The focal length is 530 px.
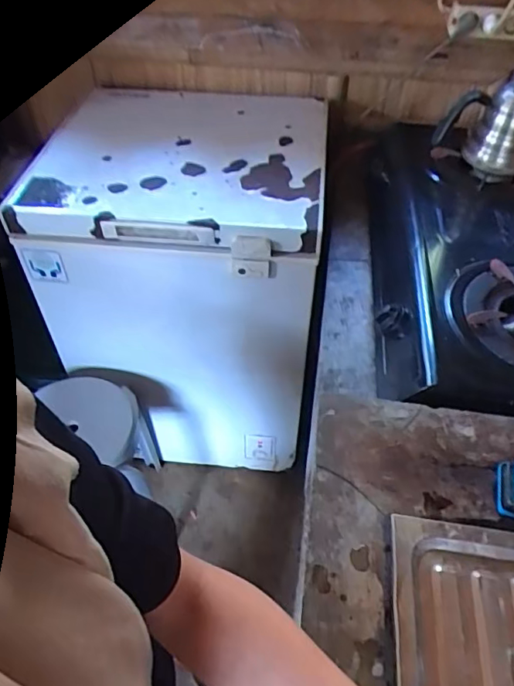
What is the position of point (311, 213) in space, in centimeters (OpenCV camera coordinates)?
(9.7, -23.0, 93.8)

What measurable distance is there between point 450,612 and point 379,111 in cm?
117.3

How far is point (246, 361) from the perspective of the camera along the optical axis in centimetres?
116.4

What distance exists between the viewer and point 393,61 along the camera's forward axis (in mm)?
1211

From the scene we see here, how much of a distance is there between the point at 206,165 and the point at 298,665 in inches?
36.48

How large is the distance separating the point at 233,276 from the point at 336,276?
7.60 inches

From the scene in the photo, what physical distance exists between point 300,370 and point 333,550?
2.086ft

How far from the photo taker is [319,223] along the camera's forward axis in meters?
0.926

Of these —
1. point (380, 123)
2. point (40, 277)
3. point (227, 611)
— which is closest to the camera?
point (227, 611)

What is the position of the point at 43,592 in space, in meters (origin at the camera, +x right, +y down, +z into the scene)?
(-0.085, 0.099, 0.212)

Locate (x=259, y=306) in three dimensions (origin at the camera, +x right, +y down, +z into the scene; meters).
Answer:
(0.004, -0.072, 1.046)

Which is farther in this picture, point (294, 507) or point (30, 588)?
point (294, 507)

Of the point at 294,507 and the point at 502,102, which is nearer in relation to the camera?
the point at 502,102

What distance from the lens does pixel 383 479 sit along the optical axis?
57.2cm

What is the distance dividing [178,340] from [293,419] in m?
0.358

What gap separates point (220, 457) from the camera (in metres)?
1.508

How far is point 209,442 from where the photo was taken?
4.797ft

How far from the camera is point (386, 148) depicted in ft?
3.647

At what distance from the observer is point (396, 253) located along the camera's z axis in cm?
93.6

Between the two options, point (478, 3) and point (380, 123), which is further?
point (380, 123)

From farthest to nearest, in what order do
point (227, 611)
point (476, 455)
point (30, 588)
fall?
point (476, 455)
point (227, 611)
point (30, 588)

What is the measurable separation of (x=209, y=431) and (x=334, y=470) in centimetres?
87.4

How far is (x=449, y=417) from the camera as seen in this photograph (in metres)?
0.626
